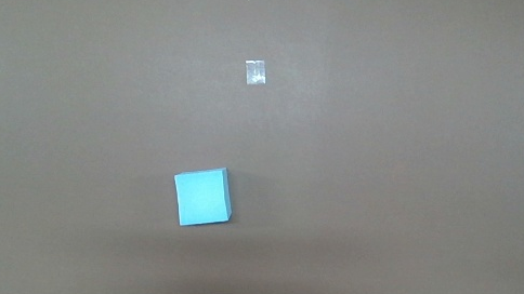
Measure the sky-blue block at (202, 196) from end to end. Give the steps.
True size ≈ 6.3 cm
Edges: (200, 171), (206, 223)
Size in the image = √((206 - 200)² + (223 - 171)²) = 52 px
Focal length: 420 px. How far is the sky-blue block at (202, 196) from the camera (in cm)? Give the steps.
Depth = focal length × true size / size in the image = 420 × 6.3 / 52 = 50.9 cm
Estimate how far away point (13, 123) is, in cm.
54.9
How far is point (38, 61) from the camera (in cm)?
54.0
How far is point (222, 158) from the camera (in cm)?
55.8
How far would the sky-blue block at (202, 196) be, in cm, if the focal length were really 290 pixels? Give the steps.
Depth = focal length × true size / size in the image = 290 × 6.3 / 52 = 35.1 cm
